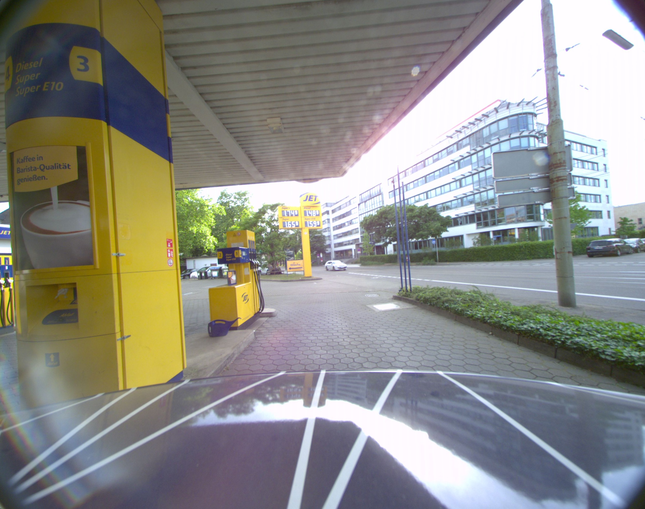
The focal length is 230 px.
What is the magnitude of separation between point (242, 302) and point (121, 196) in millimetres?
3283

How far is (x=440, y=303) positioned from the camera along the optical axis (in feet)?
19.3

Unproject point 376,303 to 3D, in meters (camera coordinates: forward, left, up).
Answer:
(8.46, -1.99, -1.74)

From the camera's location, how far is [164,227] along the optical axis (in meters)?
2.62

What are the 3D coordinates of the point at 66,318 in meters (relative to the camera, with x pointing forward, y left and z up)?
(1.76, 2.00, -0.47)

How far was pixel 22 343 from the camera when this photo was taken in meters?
1.84

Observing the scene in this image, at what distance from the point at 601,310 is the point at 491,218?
3303 cm

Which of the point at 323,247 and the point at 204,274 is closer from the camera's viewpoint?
the point at 204,274

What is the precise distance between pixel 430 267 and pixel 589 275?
45.7 feet

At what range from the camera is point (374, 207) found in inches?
2317

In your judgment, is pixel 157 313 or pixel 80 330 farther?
pixel 157 313

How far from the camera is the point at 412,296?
7.80 meters

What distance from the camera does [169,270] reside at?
105 inches

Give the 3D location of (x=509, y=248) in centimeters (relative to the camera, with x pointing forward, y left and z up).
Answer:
(2470, -2028, 96)

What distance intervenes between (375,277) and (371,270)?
9.37 m

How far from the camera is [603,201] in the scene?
4449 centimetres

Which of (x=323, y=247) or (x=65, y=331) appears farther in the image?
(x=323, y=247)

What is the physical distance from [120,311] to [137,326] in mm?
243

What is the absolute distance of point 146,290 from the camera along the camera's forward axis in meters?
2.33

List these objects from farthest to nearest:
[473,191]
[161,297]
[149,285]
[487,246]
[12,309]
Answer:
1. [473,191]
2. [487,246]
3. [161,297]
4. [149,285]
5. [12,309]

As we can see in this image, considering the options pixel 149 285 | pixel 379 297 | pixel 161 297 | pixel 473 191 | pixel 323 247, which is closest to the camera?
pixel 149 285

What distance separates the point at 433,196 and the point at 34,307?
48121 millimetres

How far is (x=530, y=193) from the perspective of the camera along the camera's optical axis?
6.24 meters
